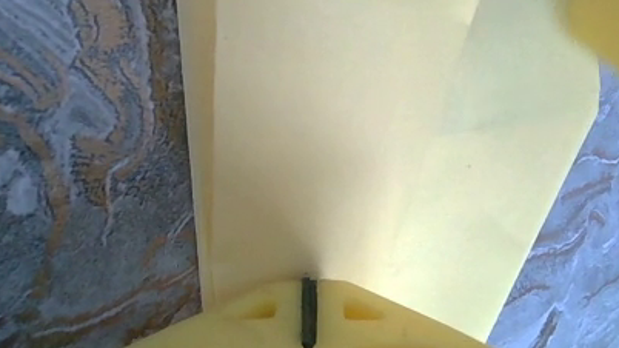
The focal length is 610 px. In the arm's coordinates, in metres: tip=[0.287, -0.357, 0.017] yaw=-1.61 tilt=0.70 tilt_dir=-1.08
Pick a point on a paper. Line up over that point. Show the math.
Paper: at (391, 96)
Where the gripper would land: (294, 309)
Error right in the picture ≈ 0.018 m
Error up in the picture ≈ 0.033 m
Picture right, in the arm's axes = (cos(yaw), sin(yaw)) = (cos(-1.61), sin(-1.61)) = (-0.039, -0.999)
Picture up, in the arm's axes = (-sin(yaw), cos(yaw)) = (0.999, -0.039)
Move = error right × picture right + error up × picture up = 0.018 × (-0.039, -0.999) + 0.033 × (0.999, -0.039) = (0.032, -0.019) m
Goal = tip + move = (0.287, -0.357) + (0.032, -0.019) = (0.319, -0.376) m
Distance to move = √(0.032² + (-0.019)²) = 0.037 m
Lined up before the move (within 0.02 m)? 0.037 ≥ 0.02, so no
